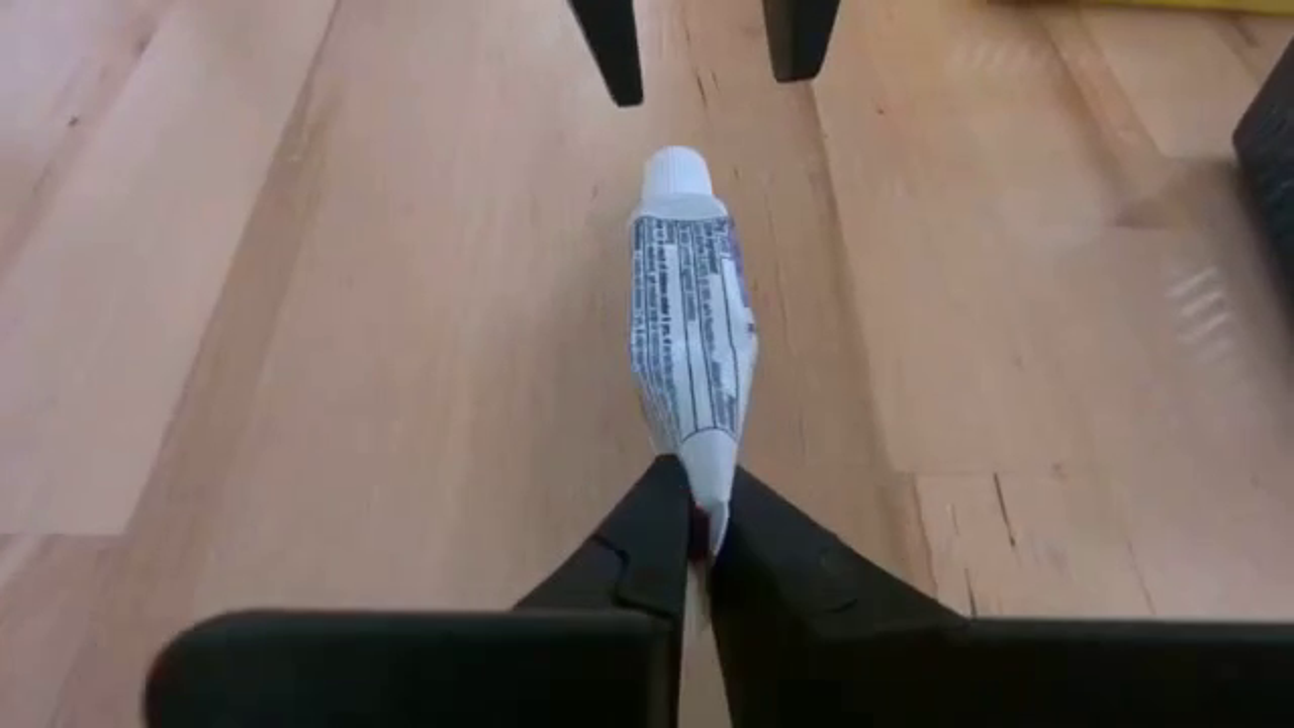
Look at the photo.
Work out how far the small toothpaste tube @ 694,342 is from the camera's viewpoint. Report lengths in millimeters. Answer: Maybe 105 millimeters.
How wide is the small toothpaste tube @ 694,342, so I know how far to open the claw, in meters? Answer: The small toothpaste tube @ 694,342: about 0.020 meters.
